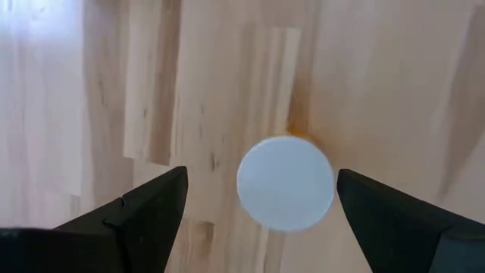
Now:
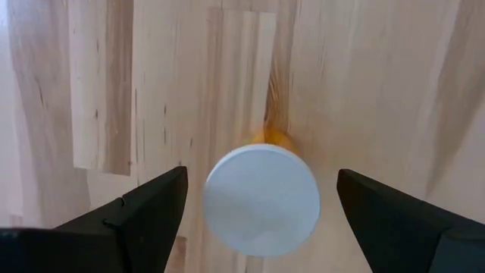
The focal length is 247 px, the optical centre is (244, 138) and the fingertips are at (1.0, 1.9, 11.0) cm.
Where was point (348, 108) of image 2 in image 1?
[364, 111]
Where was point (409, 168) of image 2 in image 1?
[422, 170]
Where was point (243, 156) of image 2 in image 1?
[268, 144]
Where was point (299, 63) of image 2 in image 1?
[320, 70]
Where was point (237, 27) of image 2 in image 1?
[266, 40]
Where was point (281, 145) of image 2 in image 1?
[302, 137]
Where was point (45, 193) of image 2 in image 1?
[99, 178]
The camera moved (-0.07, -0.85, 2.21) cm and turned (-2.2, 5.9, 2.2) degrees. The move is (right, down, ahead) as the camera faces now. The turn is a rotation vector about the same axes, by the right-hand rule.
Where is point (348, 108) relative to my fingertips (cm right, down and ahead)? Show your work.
In image 1: (364, 111)
Lens distortion: small
Without the rotation = (364, 111) rotated by (2.2, -5.9, -2.2) degrees = (333, 99)
Shift in x = 333 − 348 = -15 px
Pixels from centre = 333 − 244 = 89 px
Depth = (focal length × move right − pixels from centre × move ahead) / shift = (247 × (-0.07) − 89 × 2.21) / (-15) = (-17.29 − 196.69) / (-15) = -213.98 / (-15) = 14.3 cm
Right of the camera = (x − centre x) × depth / focal length = (348 − 244) × 14.3 / 247 = 6.0 cm
Down from the camera = (y − centre y) × depth / focal length = (108 − 138) × 14.3 / 247 = -1.7 cm
Offset = (right, down, depth) − fingertips = (6.0, -1.7, 14.3) − (1.0, 1.9, 11.0) = (5.0, -3.6, 3.3) cm
Would the fingertips close on that exact spot? no
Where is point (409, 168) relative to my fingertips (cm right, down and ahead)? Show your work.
In image 1: (422, 170)
Lens distortion: small
Without the rotation = (422, 170) rotated by (2.2, -5.9, -2.2) degrees = (386, 153)
Shift in x = 386 − 409 = -23 px
Pixels from centre = 386 − 244 = 142 px
Depth = (focal length × move right − pixels from centre × move ahead) / shift = (247 × (-0.07) − 142 × 2.21) / (-23) = (-17.29 − 313.82) / (-23) = -331.11 / (-23) = 14.4 cm
Right of the camera ≈ 9.8 cm
Down from the camera ≈ 1.8 cm
Offset = (right, down, depth) − fingertips = (9.8, 1.8, 14.4) − (1.0, 1.9, 11.0) = (8.8, -0.1, 3.4) cm
Would the fingertips close on that exact spot? no
